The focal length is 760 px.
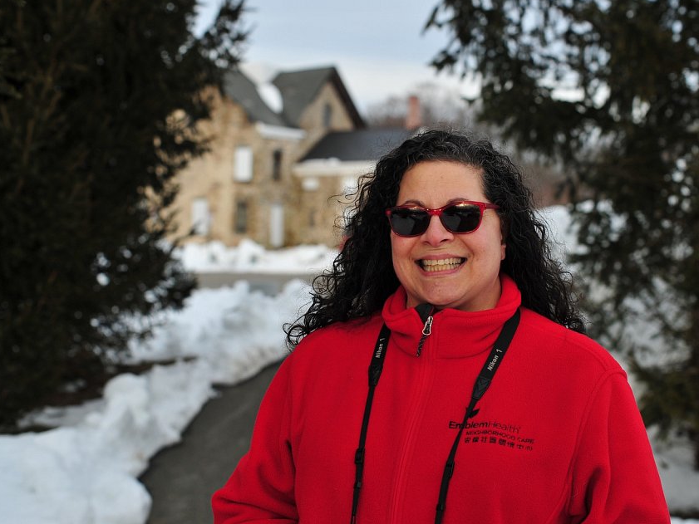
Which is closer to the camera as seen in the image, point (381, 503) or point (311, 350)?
point (381, 503)

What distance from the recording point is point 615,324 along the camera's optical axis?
9101mm

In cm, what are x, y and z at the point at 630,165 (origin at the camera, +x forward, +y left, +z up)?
(671, -247, 85)

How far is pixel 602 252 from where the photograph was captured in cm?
726

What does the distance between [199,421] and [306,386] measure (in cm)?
595

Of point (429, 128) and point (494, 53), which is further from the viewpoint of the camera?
point (494, 53)

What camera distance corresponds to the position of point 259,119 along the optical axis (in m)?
33.5

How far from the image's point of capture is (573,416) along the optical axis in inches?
67.4

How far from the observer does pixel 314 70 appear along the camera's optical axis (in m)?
37.9

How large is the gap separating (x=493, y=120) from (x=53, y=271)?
13.2 ft

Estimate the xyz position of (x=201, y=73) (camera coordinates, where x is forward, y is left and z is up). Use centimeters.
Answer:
(842, 163, 208)

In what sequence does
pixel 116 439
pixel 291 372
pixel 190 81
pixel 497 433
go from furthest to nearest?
1. pixel 190 81
2. pixel 116 439
3. pixel 291 372
4. pixel 497 433

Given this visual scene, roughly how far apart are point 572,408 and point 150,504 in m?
4.43

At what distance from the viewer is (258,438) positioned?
2071 millimetres

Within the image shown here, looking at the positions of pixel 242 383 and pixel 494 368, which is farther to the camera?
pixel 242 383

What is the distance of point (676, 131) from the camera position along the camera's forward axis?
680 cm

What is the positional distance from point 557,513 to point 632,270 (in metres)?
5.96

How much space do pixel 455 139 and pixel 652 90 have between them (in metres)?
4.61

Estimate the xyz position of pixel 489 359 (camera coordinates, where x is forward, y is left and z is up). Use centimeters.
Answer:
(181, -33, -23)

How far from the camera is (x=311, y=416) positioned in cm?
195

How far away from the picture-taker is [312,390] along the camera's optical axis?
200 cm

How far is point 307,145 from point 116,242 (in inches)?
1155

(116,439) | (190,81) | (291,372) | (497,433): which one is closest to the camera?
(497,433)
